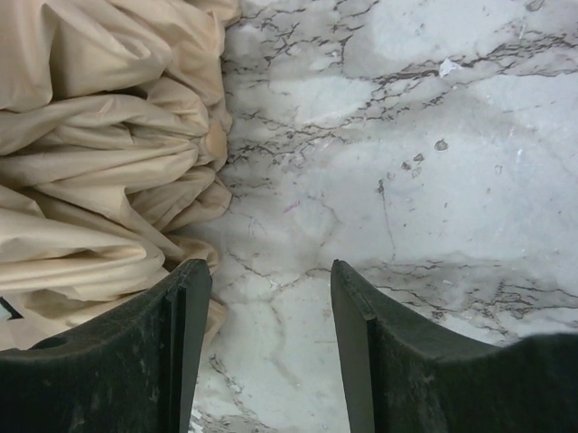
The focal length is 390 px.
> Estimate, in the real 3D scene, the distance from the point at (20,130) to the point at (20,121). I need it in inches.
0.2
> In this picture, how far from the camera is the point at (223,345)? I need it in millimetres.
244
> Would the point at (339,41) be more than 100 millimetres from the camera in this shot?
Yes
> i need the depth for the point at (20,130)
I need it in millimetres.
150
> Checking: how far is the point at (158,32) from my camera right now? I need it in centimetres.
18.0
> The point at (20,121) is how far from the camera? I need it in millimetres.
147
